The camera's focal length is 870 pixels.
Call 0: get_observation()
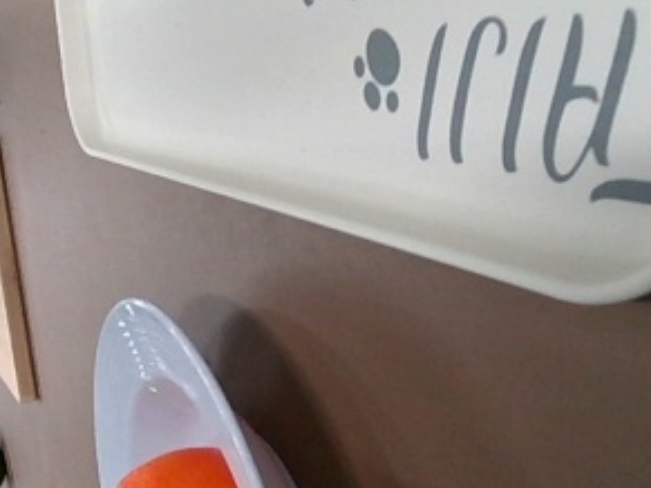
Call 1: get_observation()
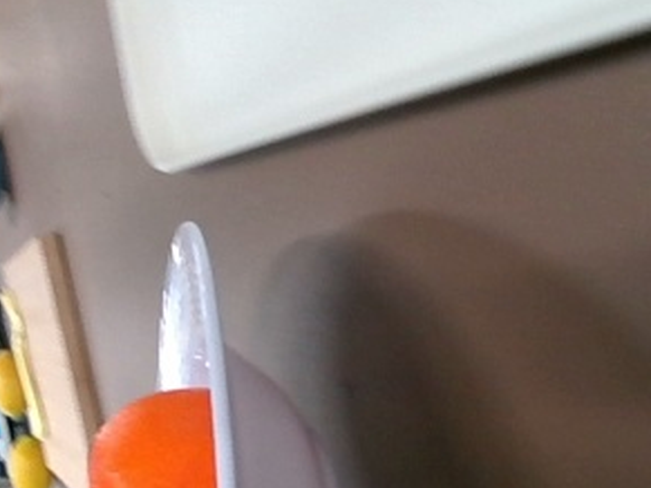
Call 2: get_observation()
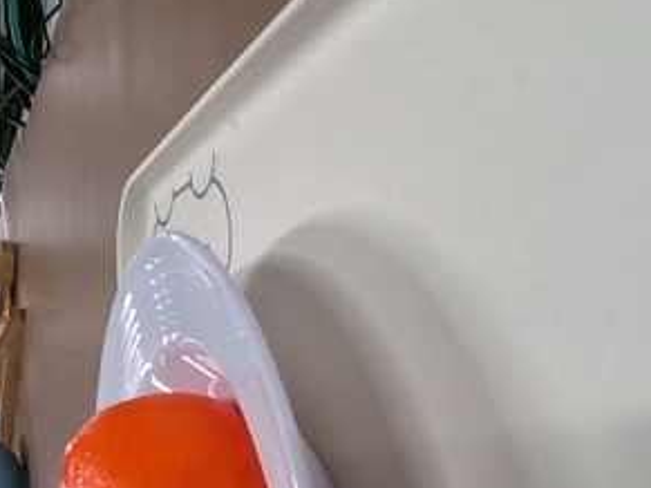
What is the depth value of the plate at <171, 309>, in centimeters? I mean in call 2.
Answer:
25.2
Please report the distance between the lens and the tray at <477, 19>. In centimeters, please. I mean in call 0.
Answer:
17.6
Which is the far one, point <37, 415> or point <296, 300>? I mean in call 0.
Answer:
point <37, 415>
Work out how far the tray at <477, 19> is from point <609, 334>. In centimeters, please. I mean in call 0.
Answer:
6.7
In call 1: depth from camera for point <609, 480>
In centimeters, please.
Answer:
17.3
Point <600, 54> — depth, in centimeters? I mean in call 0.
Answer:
14.9
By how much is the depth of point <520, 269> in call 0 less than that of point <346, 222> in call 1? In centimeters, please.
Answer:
9.7
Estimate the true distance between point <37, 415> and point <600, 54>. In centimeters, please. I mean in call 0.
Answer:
75.6
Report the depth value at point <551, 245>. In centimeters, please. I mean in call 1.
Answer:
17.8
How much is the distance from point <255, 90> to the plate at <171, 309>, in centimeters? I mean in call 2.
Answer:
7.2
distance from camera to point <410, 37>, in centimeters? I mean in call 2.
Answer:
19.1
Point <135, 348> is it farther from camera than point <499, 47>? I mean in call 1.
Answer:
yep
